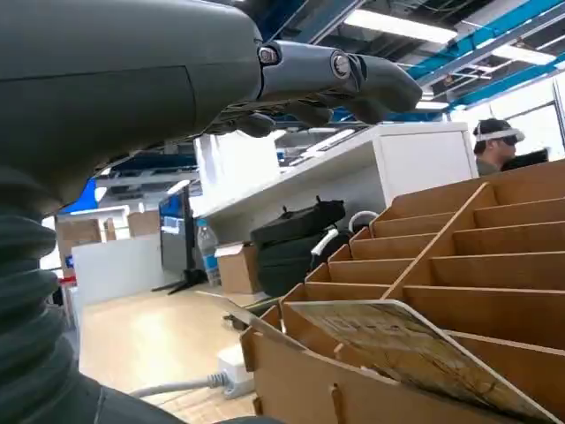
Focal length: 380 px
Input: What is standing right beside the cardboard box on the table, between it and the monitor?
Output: A clear plastic bottle is standing next to the cardboard box.
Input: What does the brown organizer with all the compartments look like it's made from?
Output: It looks like it's made of thin wooden boards.
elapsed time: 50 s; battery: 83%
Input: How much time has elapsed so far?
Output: 50 seconds
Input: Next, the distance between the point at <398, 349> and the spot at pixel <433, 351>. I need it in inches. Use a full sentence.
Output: The segment joining the point at <398, 349> and the spot at pixel <433, 351> has a length of 0.5 inches.
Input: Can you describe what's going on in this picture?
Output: A dark robotic hand reaches across the top of the view above a light wooden table in a bright indoor workspace. On the table are a brown divided organizer with a flat printed piece leaning in it, a black bag, a cardboard box, a bottle and a monitor. In the background, a person wearing a cap and a headset is visible under a ceiling with blue beams and strip lights.
